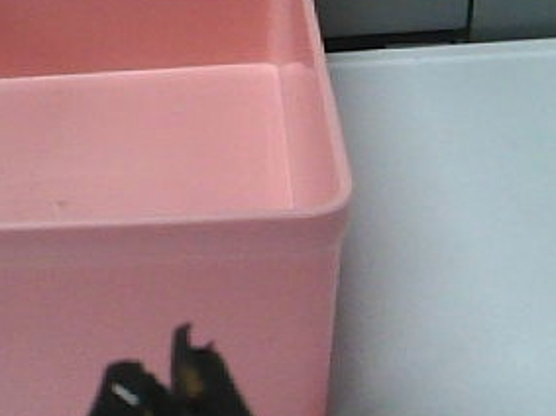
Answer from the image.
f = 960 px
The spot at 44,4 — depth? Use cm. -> 54.8 centimeters.
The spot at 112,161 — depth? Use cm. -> 48.8 centimeters.
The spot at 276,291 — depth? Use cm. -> 28.6 centimeters.
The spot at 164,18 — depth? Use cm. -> 55.8 centimeters.
